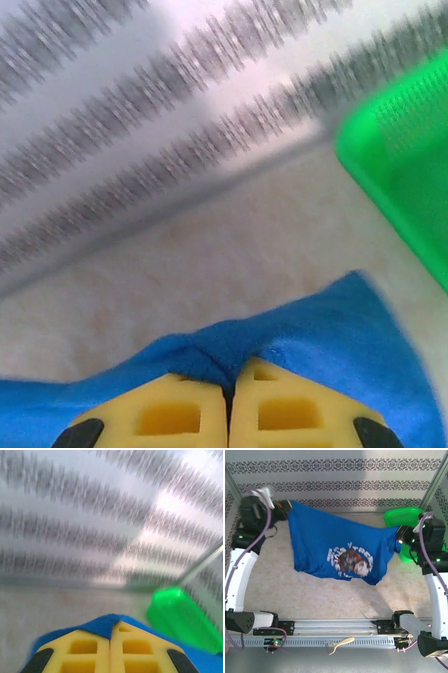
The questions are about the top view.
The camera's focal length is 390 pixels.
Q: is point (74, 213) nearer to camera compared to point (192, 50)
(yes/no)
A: no
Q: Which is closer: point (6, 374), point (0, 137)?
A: Point (6, 374) and point (0, 137) differ in depth, and the closer of them is point (0, 137).
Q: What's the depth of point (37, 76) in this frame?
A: The z-distance from the camera to point (37, 76) is 52.0 cm.
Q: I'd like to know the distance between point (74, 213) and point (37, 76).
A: As the crow flies, point (74, 213) to point (37, 76) is 28.0 cm.
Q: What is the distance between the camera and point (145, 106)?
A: Point (145, 106) lies at roughly 57.2 cm from the camera.
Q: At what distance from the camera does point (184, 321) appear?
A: Point (184, 321) has a depth from the camera of 57.3 cm.
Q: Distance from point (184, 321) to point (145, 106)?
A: The distance of point (145, 106) from point (184, 321) is about 32.4 cm.
